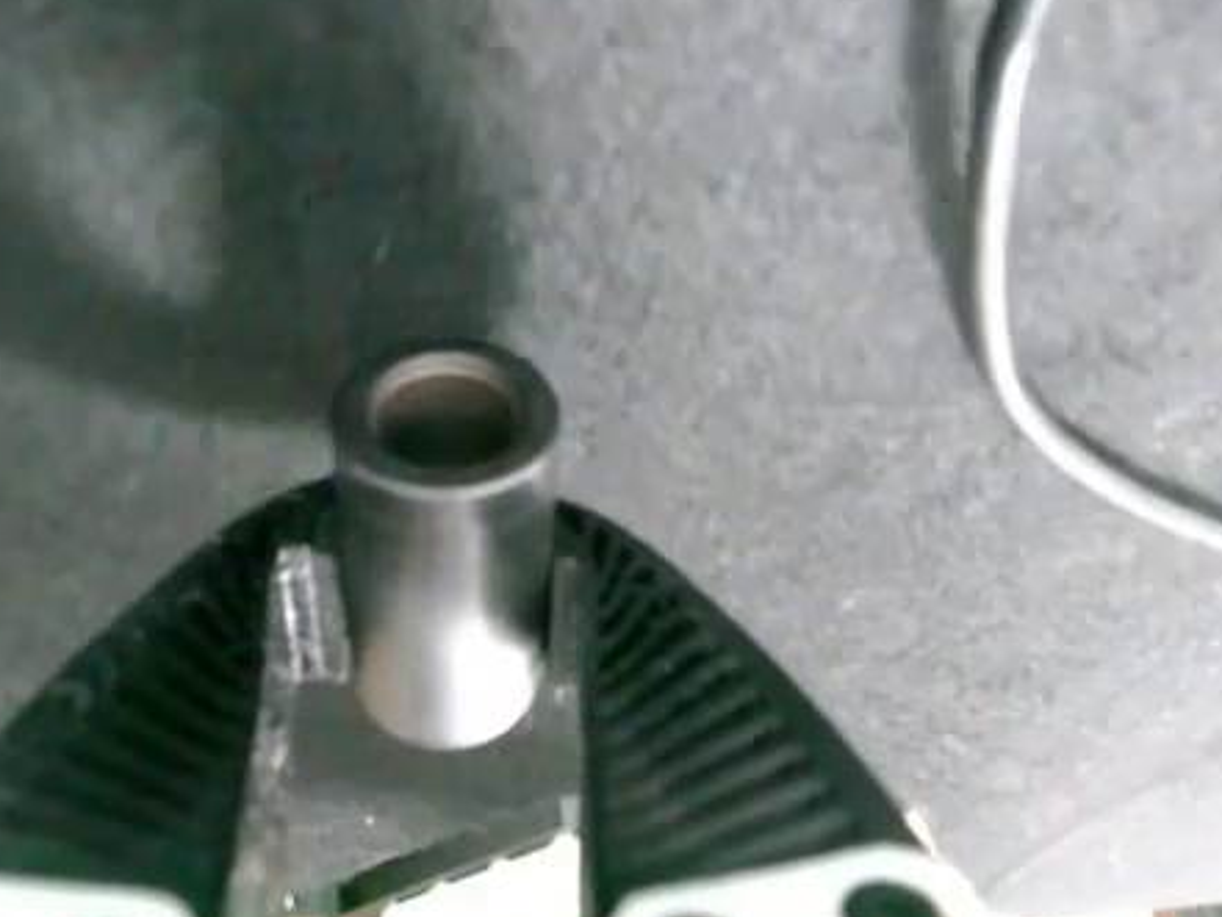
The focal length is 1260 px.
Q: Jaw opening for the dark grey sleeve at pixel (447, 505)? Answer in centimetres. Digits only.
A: 2.0
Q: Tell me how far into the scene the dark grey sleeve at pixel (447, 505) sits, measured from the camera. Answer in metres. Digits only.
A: 0.103
